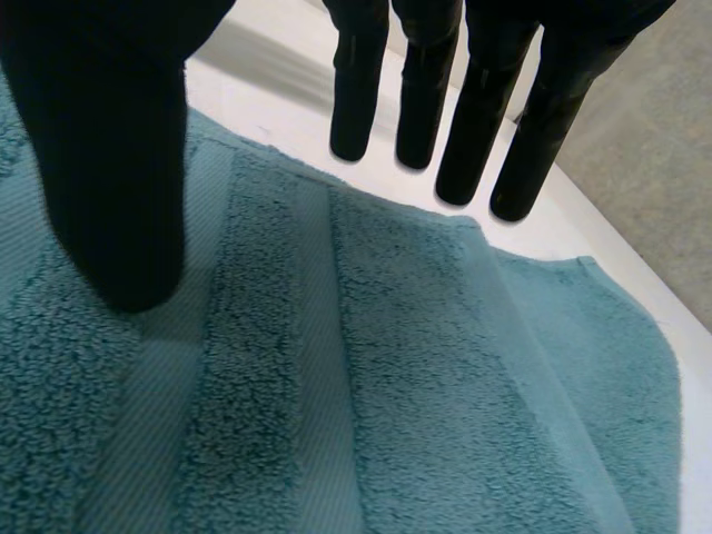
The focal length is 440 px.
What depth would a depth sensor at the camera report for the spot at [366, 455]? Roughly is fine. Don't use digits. one hundred three millimetres
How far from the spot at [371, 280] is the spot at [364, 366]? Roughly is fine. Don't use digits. thirty-six millimetres
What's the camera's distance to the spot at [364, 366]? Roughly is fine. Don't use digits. one hundred twenty-two millimetres
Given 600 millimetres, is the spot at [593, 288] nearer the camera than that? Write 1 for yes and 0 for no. 1
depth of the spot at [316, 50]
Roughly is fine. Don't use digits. three hundred ninety-four millimetres
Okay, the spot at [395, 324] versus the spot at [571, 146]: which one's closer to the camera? the spot at [395, 324]
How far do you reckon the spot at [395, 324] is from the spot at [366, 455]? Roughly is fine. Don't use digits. forty-seven millimetres
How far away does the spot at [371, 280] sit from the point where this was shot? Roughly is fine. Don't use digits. one hundred fifty millimetres
